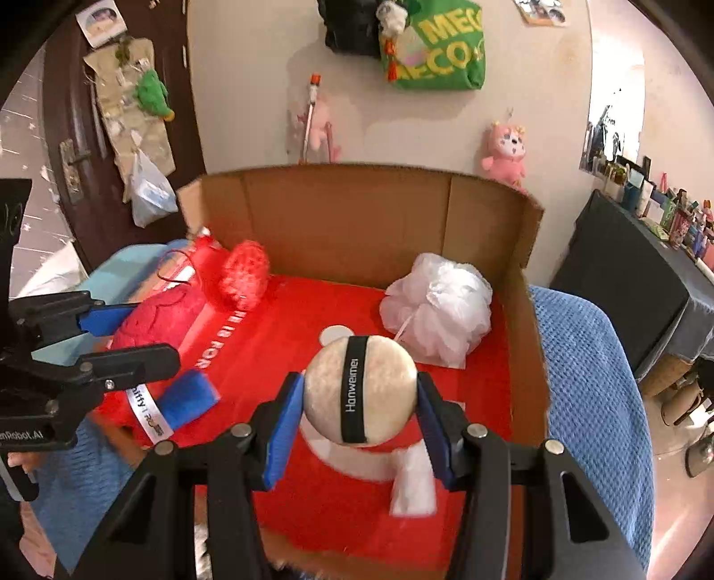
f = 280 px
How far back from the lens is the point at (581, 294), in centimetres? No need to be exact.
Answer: 80 centimetres
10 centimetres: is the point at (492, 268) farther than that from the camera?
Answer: Yes
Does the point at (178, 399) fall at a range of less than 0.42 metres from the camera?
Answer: Yes
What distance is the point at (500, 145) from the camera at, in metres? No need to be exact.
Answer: 0.70 metres
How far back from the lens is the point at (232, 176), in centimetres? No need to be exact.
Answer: 25 centimetres
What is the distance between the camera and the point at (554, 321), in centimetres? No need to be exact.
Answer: 26 centimetres
